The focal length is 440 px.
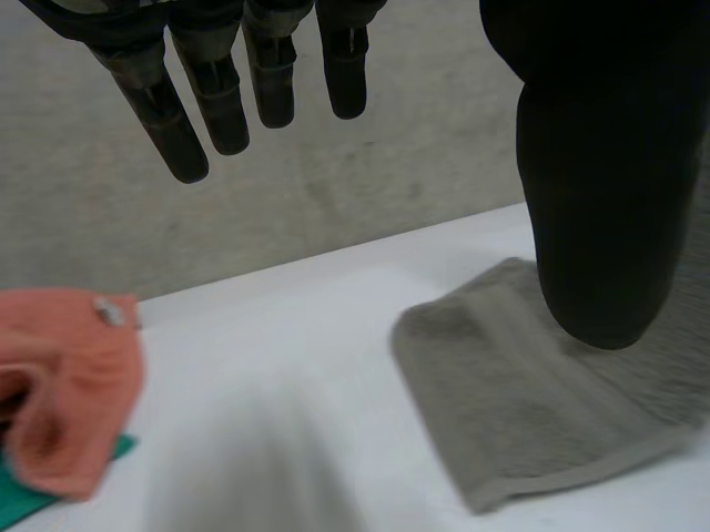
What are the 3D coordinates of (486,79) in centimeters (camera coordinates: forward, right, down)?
(81.0, 24.4, -35.7)

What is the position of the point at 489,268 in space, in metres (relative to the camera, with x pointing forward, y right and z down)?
(0.487, 0.149, -0.001)

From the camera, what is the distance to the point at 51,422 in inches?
10.58

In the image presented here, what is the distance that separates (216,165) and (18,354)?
43.1cm

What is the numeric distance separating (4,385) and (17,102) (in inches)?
19.63

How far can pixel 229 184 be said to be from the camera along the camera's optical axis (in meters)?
0.681

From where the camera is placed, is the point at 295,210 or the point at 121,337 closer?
the point at 121,337

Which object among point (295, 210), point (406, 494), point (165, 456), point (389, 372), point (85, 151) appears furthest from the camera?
point (295, 210)

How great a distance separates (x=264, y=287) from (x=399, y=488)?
430mm

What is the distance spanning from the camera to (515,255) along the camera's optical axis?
52.9 cm

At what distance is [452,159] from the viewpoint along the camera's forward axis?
81.6cm

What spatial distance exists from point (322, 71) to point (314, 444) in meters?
0.614

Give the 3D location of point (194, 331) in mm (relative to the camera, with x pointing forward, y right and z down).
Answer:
(478, -177, 68)

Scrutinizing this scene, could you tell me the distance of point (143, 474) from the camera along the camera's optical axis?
0.836 ft

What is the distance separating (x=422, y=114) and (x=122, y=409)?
0.664 metres

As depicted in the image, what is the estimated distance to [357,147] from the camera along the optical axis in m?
0.746

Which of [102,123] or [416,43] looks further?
[416,43]

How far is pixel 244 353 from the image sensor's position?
395 millimetres

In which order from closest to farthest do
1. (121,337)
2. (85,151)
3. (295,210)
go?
(121,337) < (85,151) < (295,210)

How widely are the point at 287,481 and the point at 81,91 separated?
1.987ft

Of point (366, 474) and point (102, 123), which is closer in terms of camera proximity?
point (366, 474)

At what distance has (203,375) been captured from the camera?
0.365 m

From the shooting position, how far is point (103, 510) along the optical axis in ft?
0.759
